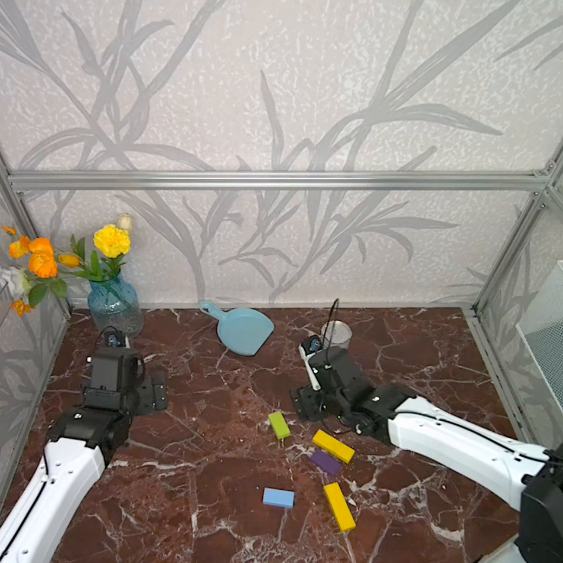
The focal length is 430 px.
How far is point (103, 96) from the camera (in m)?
0.85
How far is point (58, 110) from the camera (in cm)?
86.8
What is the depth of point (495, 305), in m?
1.22
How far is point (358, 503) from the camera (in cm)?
88.2
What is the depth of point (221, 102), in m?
0.86
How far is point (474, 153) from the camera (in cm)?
94.4
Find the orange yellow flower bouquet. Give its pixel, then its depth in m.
(47, 270), 0.808 m
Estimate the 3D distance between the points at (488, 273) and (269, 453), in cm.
78.2
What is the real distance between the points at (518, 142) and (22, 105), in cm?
101.9
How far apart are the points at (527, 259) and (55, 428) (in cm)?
111.1
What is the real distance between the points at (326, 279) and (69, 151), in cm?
70.1
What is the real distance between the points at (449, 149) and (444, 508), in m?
0.76
